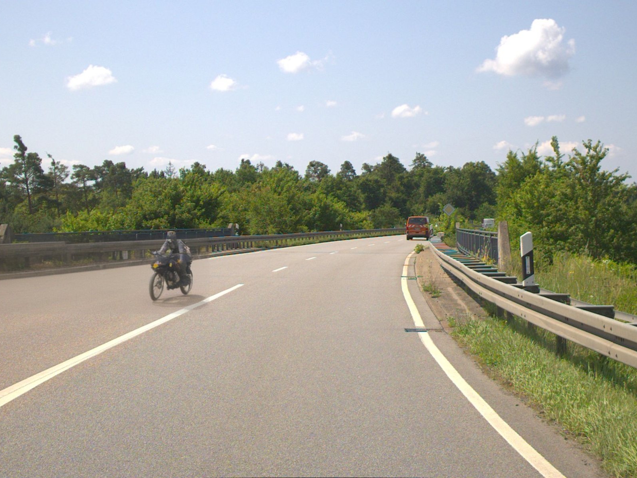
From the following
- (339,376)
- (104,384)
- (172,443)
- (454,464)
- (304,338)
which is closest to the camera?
(454,464)

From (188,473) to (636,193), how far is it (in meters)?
64.9

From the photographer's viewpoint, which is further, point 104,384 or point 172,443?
point 104,384

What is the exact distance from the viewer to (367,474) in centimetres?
823

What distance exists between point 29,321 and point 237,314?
3363 millimetres

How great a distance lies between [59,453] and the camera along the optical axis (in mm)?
8802

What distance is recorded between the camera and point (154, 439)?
9431 mm

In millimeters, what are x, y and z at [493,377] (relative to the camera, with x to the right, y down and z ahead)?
(1703, 1331, 13270)

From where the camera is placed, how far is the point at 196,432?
31.8 feet

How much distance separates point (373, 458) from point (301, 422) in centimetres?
157

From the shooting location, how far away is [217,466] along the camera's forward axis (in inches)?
330

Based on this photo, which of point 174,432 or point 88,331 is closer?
point 174,432

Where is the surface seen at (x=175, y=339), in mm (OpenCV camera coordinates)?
(-1772, 1245, 16948)

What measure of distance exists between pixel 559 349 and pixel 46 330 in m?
7.43

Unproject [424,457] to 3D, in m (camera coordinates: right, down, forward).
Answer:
(0.68, 1.40, 8.78)

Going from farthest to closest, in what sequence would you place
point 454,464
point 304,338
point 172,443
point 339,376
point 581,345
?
point 304,338 > point 339,376 > point 581,345 > point 172,443 > point 454,464

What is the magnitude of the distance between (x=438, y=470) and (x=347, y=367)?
5.76m

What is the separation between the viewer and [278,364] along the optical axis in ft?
46.9

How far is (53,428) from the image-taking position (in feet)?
32.5

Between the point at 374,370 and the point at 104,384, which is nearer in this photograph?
the point at 104,384

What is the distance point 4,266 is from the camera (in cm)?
2712

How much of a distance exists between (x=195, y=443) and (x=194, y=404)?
191cm

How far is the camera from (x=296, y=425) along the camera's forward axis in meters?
10.1
